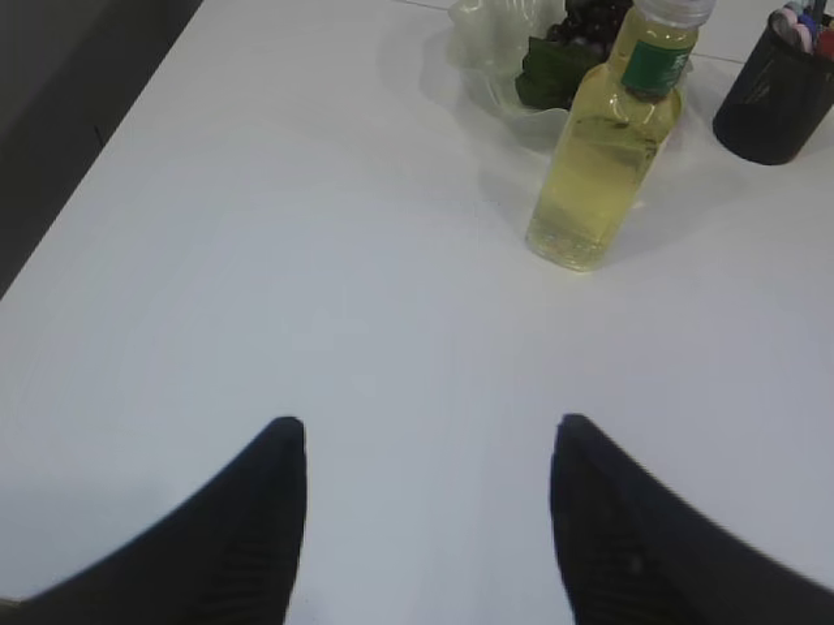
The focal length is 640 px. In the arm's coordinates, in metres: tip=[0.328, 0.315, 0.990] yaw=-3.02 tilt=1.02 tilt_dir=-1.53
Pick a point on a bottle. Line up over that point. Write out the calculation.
Bottle: pixel (627, 110)
Where the gripper would land: below the image
Gap right in the image ≈ 0.131 m
Gap up in the image ≈ 0.263 m
Image right, in the arm's axes = (cos(yaw), sin(yaw)) = (cos(-3.02), sin(-3.02)) = (-0.993, -0.121)
Image up, in the arm's axes = (-sin(yaw), cos(yaw)) = (0.121, -0.993)
Move = gap right · image right + gap up · image up = 0.131 · (-0.993, -0.121) + 0.263 · (0.121, -0.993) = (-0.098, -0.277) m
Goal = tip + move = (0.328, 0.315) + (-0.098, -0.277) = (0.230, 0.038) m
Length of the move = √((-0.098)² + (-0.277)²) = 0.294 m
Lined up before moving (within 0.02 m)? 0.294 ≥ 0.02, so no
